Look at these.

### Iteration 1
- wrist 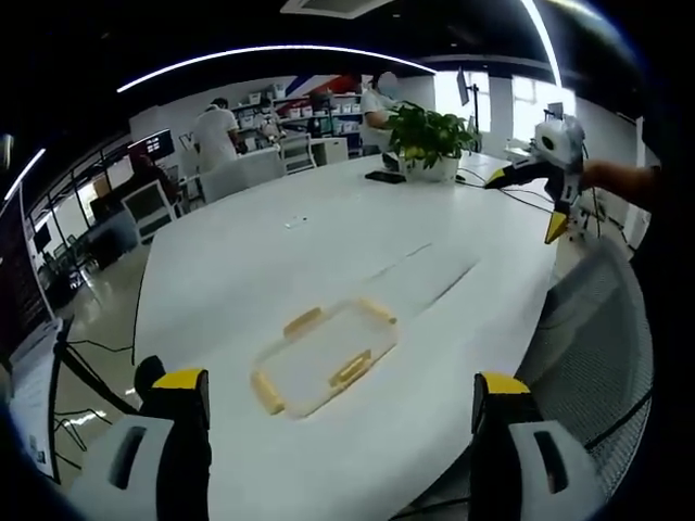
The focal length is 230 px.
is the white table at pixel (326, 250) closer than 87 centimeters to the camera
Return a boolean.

true


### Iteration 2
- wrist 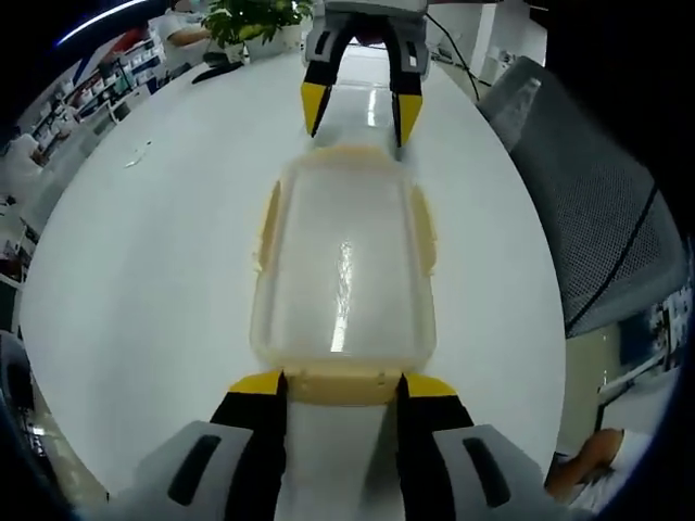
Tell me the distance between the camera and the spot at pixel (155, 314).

13.3 centimeters

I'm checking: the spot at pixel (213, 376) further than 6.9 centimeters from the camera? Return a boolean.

true

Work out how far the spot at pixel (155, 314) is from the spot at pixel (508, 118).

55.0 centimeters


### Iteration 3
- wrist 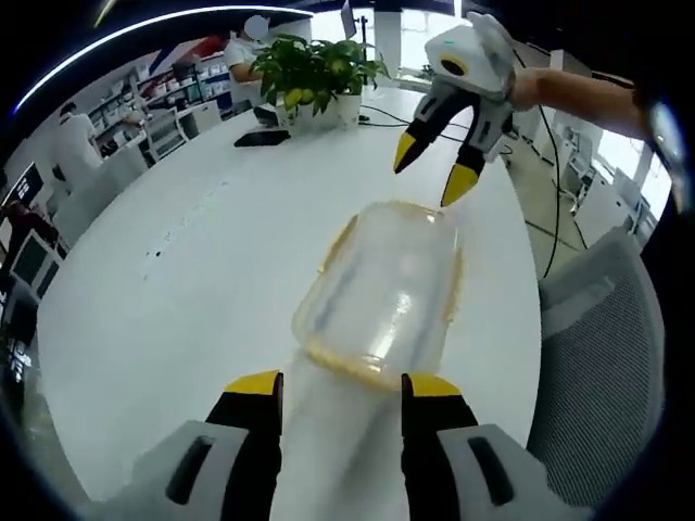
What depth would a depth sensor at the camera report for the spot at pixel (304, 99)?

46.4 centimeters

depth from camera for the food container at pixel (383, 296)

24.9 centimeters

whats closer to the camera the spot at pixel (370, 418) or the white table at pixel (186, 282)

the spot at pixel (370, 418)

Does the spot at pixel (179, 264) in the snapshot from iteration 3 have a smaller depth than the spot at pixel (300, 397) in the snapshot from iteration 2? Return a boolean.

false


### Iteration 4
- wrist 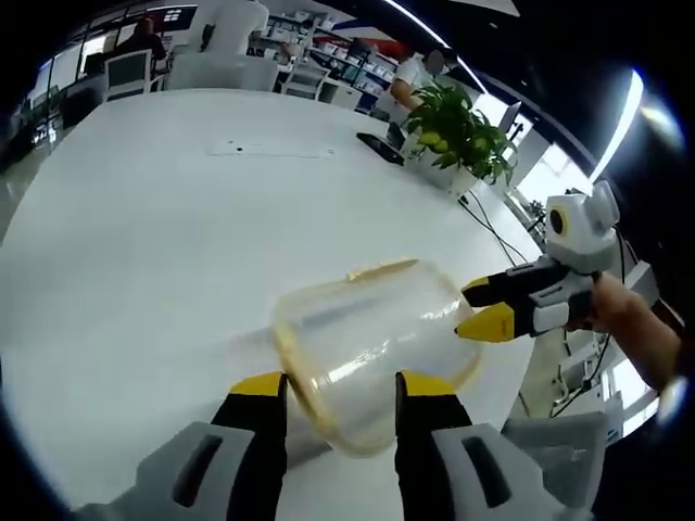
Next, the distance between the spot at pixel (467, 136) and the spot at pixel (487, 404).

62.9 centimeters

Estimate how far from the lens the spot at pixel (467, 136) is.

49.1 centimeters

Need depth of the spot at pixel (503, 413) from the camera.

22.3 centimeters

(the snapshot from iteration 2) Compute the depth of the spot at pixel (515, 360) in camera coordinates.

12.1 centimeters

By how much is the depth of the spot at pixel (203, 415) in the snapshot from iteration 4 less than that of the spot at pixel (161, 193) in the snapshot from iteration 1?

144.8 centimeters

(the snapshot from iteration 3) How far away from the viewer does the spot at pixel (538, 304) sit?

23.1 centimeters

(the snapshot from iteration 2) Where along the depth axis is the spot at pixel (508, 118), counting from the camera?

26.1 centimeters

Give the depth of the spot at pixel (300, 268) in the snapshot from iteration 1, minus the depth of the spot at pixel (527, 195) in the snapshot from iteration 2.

23.9 centimeters

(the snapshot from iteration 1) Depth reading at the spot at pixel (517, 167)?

25.9 centimeters

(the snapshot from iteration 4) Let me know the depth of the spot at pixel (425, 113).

52.7 centimeters

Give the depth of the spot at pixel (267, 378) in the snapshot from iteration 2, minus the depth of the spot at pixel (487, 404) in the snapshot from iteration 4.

-13.0 centimeters

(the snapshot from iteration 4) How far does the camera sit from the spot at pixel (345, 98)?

255.0 centimeters

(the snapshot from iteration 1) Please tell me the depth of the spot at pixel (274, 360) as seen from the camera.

27.5 centimeters

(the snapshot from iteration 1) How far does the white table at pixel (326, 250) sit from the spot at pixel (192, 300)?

29.9 centimeters

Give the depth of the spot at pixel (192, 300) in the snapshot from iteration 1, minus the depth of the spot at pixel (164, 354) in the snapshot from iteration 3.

18.8 centimeters

